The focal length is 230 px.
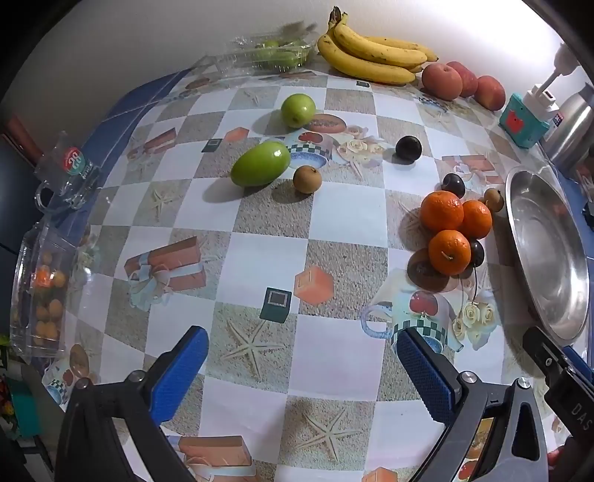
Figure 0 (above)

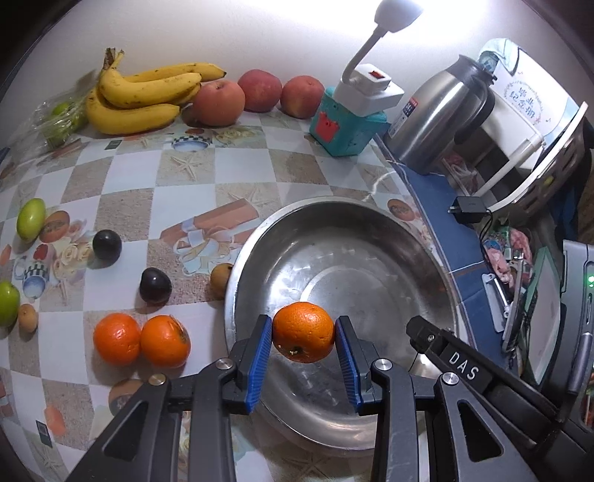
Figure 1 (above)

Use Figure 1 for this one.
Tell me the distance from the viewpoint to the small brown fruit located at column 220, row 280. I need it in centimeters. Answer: about 15.9 centimetres
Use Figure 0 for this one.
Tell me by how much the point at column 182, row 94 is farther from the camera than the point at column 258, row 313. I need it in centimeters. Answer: about 12.8 centimetres
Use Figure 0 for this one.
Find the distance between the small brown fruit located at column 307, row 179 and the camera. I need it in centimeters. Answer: about 18.4 centimetres
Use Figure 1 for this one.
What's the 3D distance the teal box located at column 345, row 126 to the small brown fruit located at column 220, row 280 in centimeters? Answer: about 24.5 centimetres
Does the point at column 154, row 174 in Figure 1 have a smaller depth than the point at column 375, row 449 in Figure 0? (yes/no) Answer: no
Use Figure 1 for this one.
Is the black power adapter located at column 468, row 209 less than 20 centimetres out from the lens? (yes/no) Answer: no
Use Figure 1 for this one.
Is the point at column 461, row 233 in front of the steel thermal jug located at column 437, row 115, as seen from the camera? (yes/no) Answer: no
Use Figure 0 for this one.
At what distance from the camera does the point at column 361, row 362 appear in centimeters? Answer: about 15.2 centimetres
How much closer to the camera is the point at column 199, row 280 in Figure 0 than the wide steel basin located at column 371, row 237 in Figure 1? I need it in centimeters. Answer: 6.4 centimetres
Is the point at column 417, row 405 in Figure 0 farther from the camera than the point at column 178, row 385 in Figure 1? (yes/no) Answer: yes
